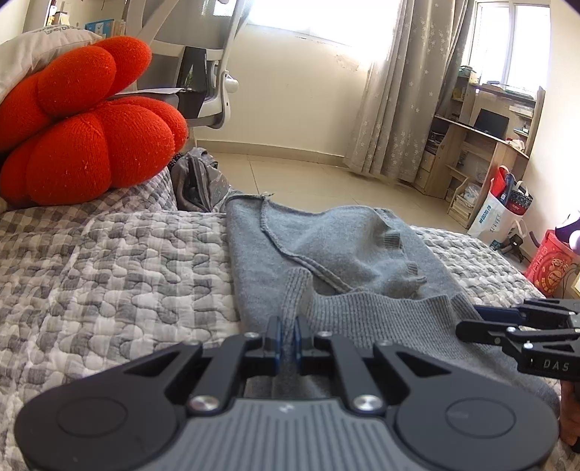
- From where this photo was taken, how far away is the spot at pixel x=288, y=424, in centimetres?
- Depth: 5.1 cm.
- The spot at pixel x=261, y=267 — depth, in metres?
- It's roughly 0.232 m from the lens.
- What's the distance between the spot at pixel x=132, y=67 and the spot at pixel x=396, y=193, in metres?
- They're about 2.007 m apart.
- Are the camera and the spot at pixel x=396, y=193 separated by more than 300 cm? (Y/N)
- N.
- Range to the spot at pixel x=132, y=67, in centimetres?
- I'd estimate 35.0 cm.
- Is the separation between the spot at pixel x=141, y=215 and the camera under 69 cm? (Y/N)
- Y.
